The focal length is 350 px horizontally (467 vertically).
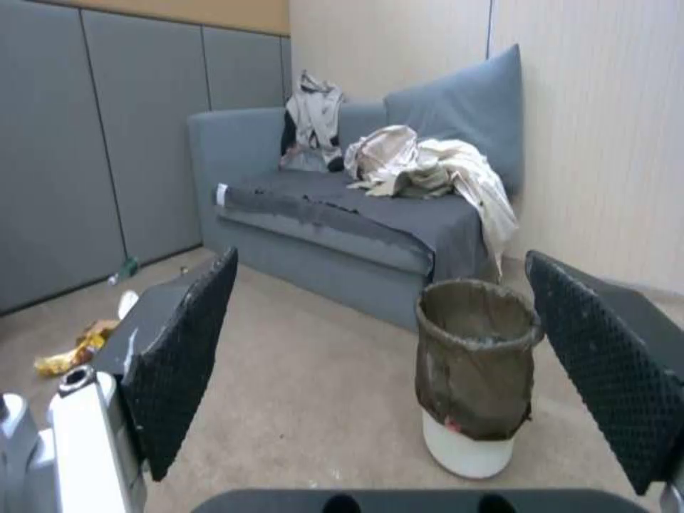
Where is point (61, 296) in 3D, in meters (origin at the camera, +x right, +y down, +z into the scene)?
(-1.270, 0.120, 1.565)

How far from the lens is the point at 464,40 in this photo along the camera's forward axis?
163.5cm

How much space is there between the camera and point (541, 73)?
146.6 centimetres

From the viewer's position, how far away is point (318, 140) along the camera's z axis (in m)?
2.043

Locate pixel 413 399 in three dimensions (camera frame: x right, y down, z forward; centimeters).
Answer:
(19.1, 28.0, 94.8)

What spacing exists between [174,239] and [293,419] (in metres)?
1.409

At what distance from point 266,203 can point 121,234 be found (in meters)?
0.809

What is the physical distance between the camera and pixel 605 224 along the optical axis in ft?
4.711

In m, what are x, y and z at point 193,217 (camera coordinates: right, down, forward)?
(-0.868, -0.189, 2.027)

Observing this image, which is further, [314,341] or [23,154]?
[23,154]

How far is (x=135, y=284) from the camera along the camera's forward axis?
1.643 metres

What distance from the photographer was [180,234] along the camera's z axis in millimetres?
1987

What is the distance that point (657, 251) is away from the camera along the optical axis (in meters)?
1.351

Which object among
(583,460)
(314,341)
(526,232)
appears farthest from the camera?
(526,232)

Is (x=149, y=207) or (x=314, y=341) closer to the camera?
(x=314, y=341)

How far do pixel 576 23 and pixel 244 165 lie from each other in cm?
163.9

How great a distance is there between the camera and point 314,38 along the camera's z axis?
7.162 feet

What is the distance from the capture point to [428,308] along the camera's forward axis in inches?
32.65

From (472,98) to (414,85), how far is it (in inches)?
15.76

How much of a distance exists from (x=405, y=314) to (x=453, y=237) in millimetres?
253

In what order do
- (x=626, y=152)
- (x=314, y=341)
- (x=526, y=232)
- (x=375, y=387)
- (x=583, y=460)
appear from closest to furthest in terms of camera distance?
(x=583, y=460) < (x=375, y=387) < (x=314, y=341) < (x=626, y=152) < (x=526, y=232)

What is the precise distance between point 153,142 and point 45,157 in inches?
17.64

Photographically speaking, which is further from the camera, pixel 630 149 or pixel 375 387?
pixel 630 149
